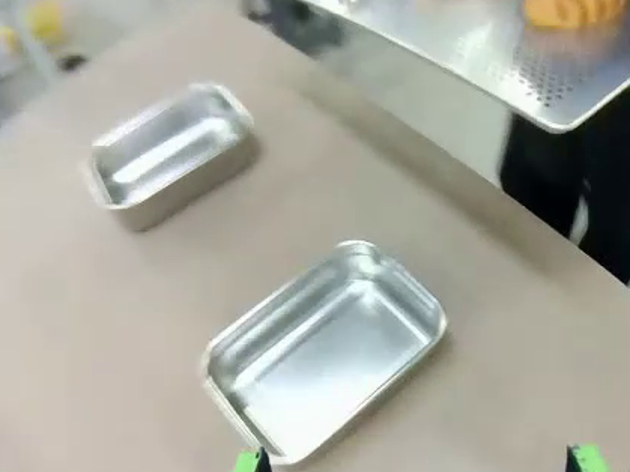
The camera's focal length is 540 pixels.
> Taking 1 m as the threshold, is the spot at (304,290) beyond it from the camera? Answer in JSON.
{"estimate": false}
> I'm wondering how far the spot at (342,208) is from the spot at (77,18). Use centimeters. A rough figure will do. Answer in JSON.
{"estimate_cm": 317}
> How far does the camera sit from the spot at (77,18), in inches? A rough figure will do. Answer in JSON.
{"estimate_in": 118}
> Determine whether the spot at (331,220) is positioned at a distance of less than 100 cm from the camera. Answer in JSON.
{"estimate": true}
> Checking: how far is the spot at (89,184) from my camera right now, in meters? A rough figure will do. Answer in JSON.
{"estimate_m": 0.67}
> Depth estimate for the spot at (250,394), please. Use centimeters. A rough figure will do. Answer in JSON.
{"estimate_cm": 47}
